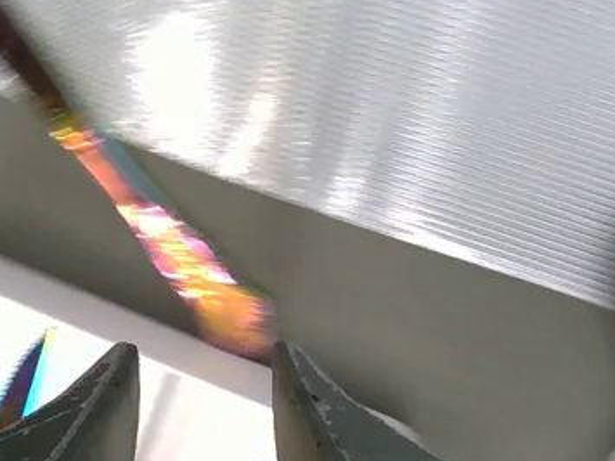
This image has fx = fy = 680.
Input: How far is pixel x=123, y=64 from where the picture was taken? Round it. Tell me briefly.
Output: About 24 cm.
Input: Determine the additional camera distance of pixel x=90, y=30 over pixel x=77, y=444. Round it. Tell me briefly.
Output: Estimated 16 cm.
Input: Compute the norm of the vector from pixel x=77, y=444 to pixel x=90, y=30. Round it. Tell me briefly.
Output: Approximately 19 cm.
Input: Estimate the real-world distance between pixel x=123, y=64 and pixel x=267, y=352. Round it. Tell me briefly.
Output: Roughly 12 cm in a straight line.
Input: What is the depth value of pixel x=447, y=182? Round it. Tell me briefly.
Output: Roughly 25 cm.
